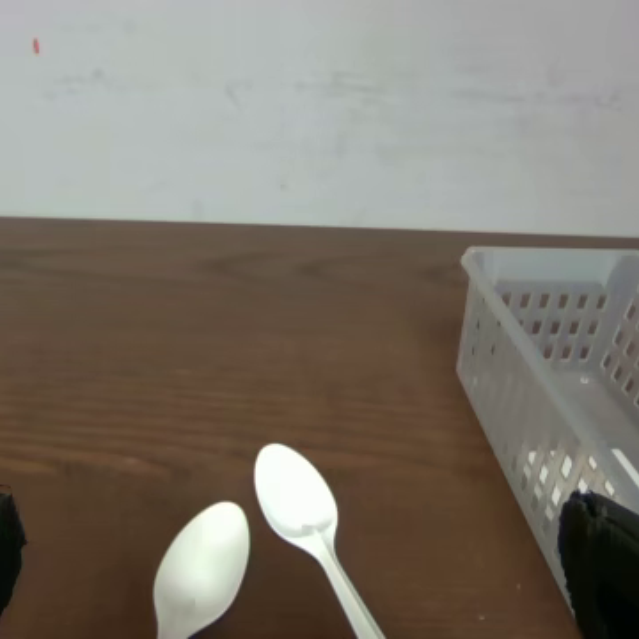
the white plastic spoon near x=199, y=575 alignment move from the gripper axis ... 3.7 centimetres left and 14.0 centimetres down.
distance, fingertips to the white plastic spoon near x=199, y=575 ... 18.0 centimetres.
